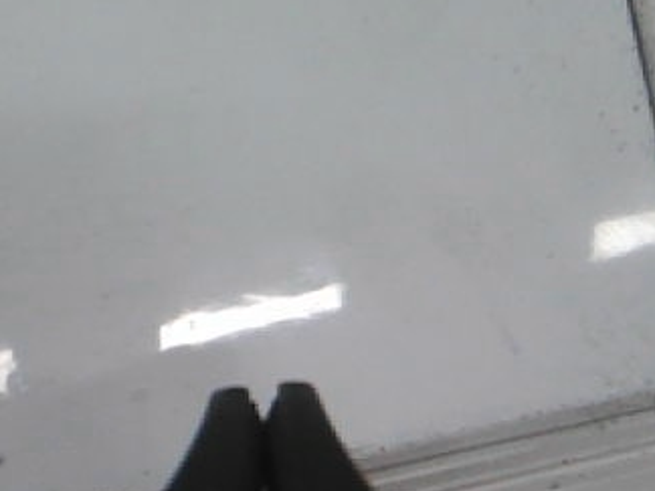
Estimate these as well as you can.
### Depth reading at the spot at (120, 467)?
0.18 m

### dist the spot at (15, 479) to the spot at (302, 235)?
0.07 m

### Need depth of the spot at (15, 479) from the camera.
0.17 m

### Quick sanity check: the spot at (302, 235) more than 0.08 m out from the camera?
Yes

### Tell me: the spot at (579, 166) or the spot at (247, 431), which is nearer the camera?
The spot at (247, 431)

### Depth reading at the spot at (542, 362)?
0.20 m

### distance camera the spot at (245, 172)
0.19 m

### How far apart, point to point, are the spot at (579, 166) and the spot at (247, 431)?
0.13 m

